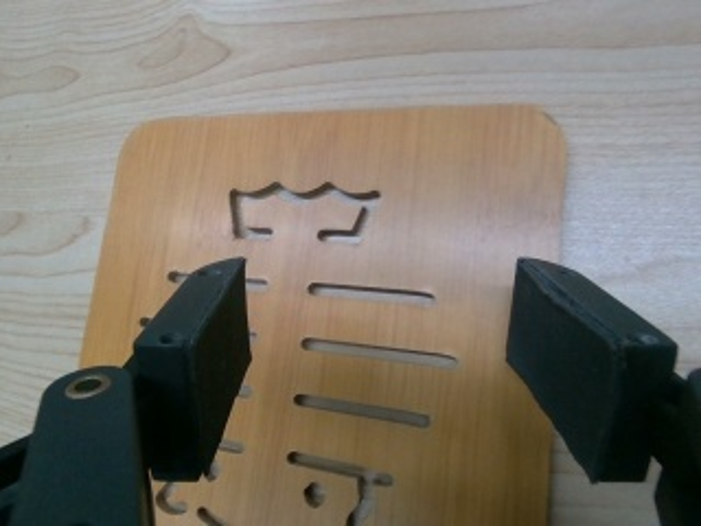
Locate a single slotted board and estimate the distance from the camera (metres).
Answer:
(338,329), 0.131 metres

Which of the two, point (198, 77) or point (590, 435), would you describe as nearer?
point (590, 435)

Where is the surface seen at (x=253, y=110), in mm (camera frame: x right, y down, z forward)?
(-31, -49, 152)

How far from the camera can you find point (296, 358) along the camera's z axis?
5.23 inches

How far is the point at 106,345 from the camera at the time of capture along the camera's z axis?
0.15 metres

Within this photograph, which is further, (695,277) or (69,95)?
(69,95)

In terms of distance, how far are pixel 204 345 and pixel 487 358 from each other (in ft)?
0.24

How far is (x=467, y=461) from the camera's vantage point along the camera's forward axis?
0.12 meters

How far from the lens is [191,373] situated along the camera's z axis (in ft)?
0.22

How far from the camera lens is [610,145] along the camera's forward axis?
11.8 cm

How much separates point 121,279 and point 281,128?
0.07 metres

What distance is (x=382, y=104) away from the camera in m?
0.14

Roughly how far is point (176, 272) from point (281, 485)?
0.07m

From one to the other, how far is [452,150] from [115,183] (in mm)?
115

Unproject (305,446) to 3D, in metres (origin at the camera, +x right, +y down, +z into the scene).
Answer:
(-0.012, 0.049, 0.127)

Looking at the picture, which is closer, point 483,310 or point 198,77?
point 483,310

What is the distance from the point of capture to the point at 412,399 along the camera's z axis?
0.399 feet

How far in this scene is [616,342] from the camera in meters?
0.07
